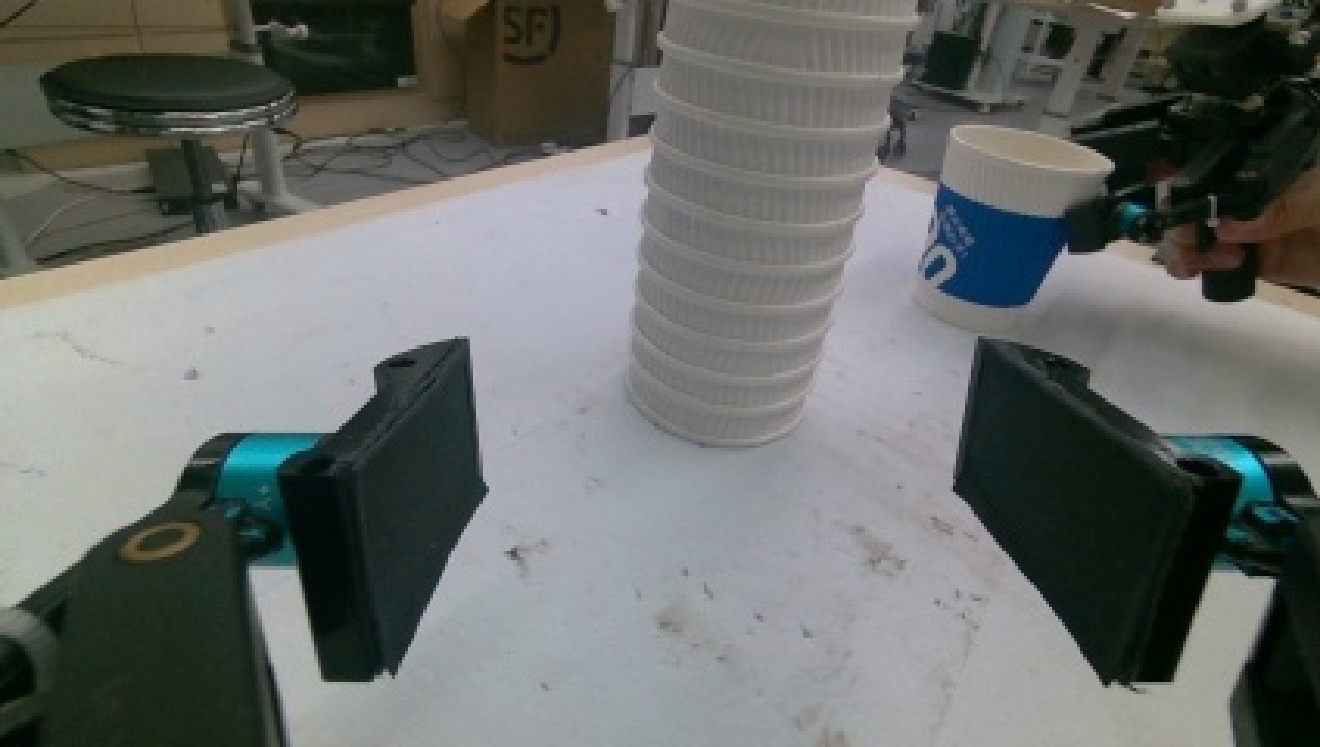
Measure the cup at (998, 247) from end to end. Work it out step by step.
Real size ~ 10.9 cm
Edge pixels: (972, 327), (1036, 135)
Apparent size = sqrt((1036 - 972)**2 + (327 - 135)**2) = 202 px
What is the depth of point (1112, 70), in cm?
306.2
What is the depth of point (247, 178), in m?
1.814
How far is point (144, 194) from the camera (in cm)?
180.9
